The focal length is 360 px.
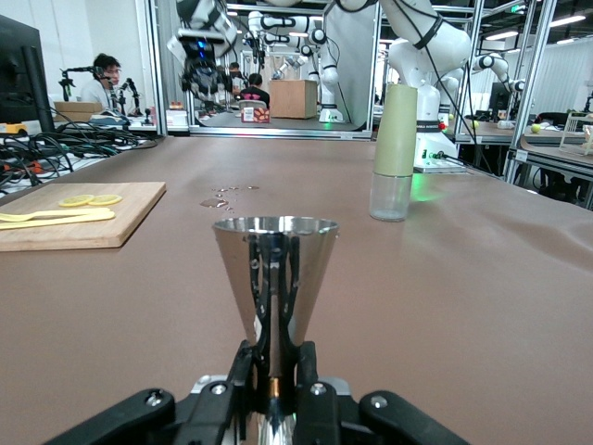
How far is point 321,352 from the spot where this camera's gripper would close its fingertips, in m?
0.161

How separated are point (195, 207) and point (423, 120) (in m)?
0.743

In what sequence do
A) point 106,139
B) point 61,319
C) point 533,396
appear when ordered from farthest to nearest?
1. point 106,139
2. point 61,319
3. point 533,396

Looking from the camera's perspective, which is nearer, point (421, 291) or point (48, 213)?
point (421, 291)

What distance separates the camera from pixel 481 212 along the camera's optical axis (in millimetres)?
719

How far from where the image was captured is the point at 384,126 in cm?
62.0

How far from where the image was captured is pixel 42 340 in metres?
0.317

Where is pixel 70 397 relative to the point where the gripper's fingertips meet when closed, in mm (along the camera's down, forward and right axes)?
(63, 95, -157)

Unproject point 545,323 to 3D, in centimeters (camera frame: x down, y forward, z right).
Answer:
(9.9, 36.5, 25.2)

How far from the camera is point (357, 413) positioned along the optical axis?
0.112m

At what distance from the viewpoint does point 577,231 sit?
24.76 inches

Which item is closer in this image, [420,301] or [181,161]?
[420,301]

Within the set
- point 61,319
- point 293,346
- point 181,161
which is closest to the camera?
point 293,346

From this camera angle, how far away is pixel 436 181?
3.232 ft

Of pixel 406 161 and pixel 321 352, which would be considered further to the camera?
pixel 406 161

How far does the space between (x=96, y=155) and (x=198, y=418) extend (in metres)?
1.351

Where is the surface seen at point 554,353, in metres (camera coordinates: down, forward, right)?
(0.115, 0.320, 0.229)

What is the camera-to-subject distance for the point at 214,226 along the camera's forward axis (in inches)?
4.76

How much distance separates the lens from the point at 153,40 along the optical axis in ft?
5.222

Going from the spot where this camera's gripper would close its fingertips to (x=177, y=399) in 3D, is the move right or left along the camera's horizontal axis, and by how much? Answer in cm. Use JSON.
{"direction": "left", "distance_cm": 7.9}

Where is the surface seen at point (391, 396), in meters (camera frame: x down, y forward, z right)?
(0.053, 0.111, 0.029)

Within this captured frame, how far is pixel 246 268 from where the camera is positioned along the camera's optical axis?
114 millimetres

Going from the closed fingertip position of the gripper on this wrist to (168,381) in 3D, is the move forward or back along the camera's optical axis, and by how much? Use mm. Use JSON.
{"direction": "forward", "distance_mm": 113}

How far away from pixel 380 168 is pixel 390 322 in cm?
34.6

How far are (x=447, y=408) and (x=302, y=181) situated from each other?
728 millimetres

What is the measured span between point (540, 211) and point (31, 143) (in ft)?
4.337

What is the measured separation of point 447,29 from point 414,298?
824 mm
